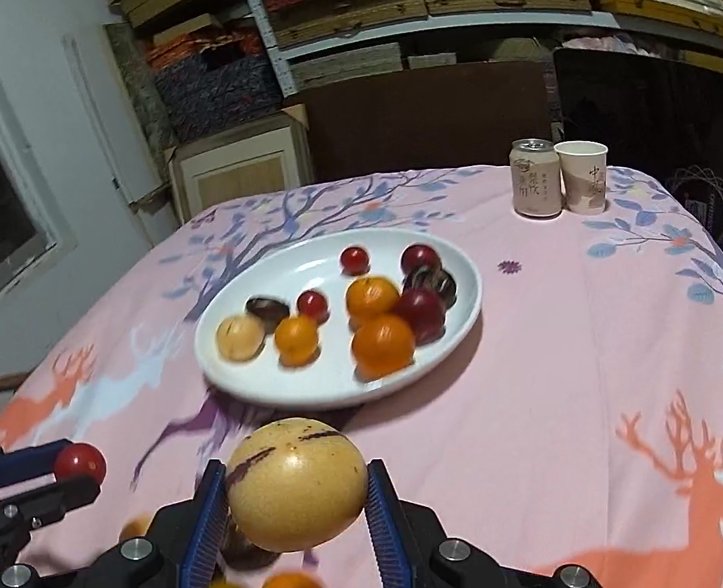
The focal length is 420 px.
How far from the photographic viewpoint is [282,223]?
2.106 ft

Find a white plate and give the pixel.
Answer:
[450,339]

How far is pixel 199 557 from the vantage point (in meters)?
0.070

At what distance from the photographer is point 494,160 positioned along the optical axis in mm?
1286

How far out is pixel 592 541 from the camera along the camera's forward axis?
0.552 ft

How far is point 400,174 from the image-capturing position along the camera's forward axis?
700mm

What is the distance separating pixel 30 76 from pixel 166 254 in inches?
46.83

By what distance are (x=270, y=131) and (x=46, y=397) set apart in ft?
4.158

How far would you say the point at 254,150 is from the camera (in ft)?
4.791

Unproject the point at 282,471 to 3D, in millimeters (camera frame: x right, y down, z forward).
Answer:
(-19, 44, 95)

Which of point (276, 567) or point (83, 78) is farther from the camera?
point (83, 78)

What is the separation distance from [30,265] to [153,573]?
156.1 centimetres

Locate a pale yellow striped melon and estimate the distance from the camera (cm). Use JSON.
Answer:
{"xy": [295, 492], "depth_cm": 9.3}

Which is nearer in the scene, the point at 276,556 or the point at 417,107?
the point at 276,556

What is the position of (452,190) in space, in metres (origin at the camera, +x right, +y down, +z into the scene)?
(0.137, -0.157, 0.600)

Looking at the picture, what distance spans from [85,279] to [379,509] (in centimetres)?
159.4

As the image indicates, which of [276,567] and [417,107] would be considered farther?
[417,107]

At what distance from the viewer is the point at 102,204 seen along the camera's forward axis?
4.489 feet

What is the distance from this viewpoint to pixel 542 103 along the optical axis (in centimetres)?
114.2
